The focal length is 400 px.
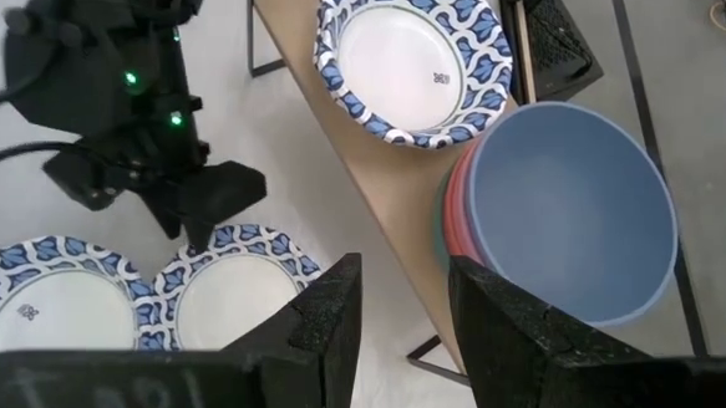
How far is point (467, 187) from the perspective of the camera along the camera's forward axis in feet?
0.797

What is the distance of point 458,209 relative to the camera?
0.253 m

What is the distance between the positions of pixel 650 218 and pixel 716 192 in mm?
2160

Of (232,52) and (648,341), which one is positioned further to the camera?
(648,341)

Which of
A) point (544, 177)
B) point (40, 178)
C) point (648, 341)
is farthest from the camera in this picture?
point (648, 341)

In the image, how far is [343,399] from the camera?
84 mm

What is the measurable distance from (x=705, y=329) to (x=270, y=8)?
2070mm

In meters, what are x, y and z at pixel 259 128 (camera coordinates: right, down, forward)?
(-0.128, -0.094, 0.502)

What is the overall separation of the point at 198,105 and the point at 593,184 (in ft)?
1.096

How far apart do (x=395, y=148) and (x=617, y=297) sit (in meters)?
0.214

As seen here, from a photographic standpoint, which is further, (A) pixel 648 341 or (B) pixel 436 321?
(A) pixel 648 341

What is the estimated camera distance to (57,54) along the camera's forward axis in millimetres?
221

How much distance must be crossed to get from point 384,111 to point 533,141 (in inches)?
5.19

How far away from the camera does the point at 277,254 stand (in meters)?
0.440

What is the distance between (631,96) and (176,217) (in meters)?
2.144

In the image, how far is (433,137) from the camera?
1.054 ft

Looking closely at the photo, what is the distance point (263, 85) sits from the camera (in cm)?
51.9

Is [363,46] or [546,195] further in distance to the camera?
[363,46]

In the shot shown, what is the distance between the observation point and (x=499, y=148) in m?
0.285

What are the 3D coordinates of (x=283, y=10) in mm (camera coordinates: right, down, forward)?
(-76, -186, 384)

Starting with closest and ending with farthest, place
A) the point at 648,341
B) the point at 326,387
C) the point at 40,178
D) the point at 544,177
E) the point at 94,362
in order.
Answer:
the point at 94,362 < the point at 326,387 < the point at 544,177 < the point at 40,178 < the point at 648,341

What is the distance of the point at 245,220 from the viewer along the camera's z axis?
1.548 feet

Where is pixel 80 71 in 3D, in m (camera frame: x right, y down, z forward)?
(-0.158, -0.074, 0.225)
